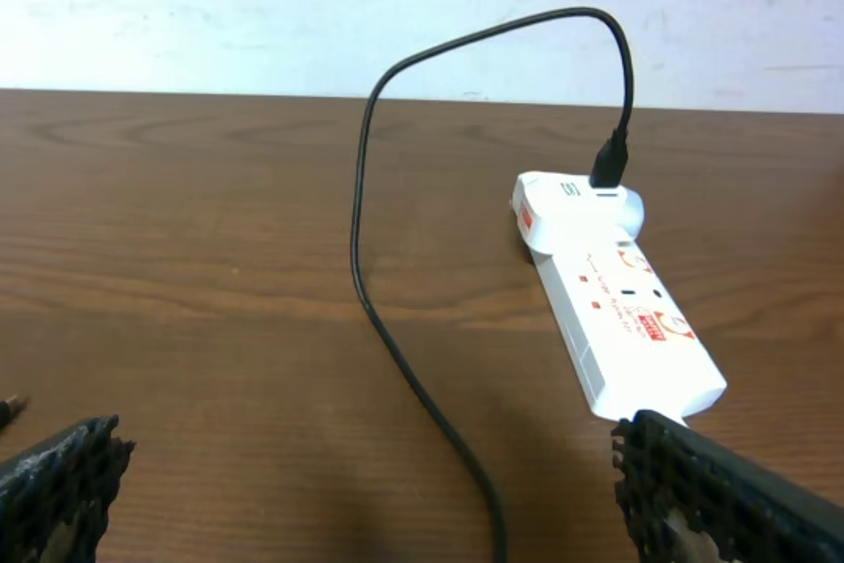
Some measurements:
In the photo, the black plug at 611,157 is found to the right of the gripper.
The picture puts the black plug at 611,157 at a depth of 30 centimeters.
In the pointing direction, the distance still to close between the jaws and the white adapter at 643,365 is 13 centimeters.
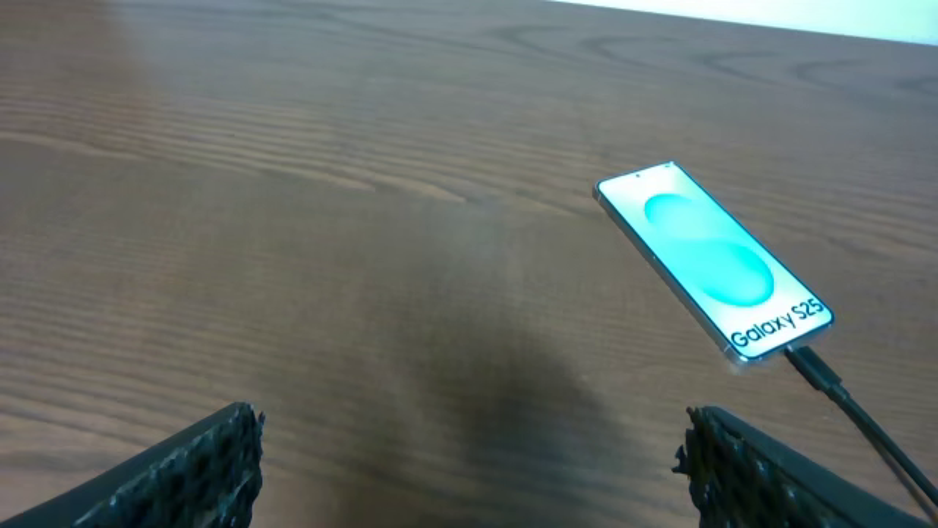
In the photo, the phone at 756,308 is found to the right of the gripper.
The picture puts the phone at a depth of 26 centimeters.
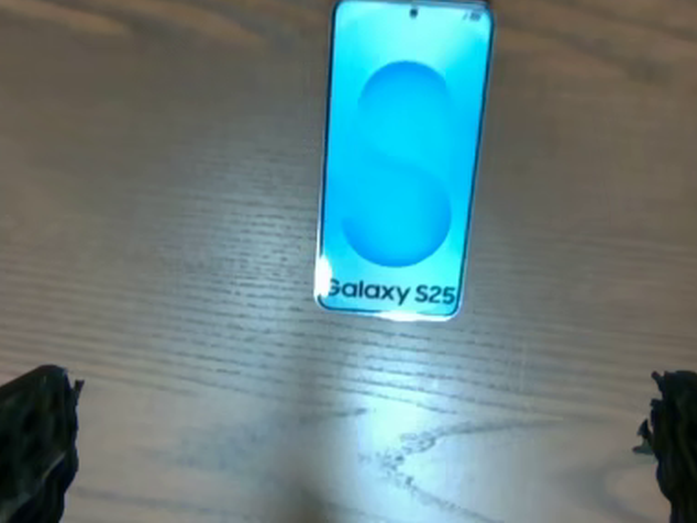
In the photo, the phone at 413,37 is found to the right of the gripper.
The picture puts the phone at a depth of 25 centimeters.
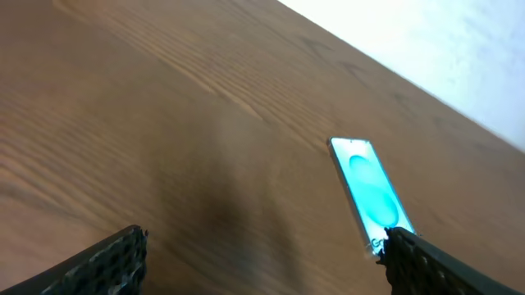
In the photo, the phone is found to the right of the gripper.
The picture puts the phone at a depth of 29 centimeters.
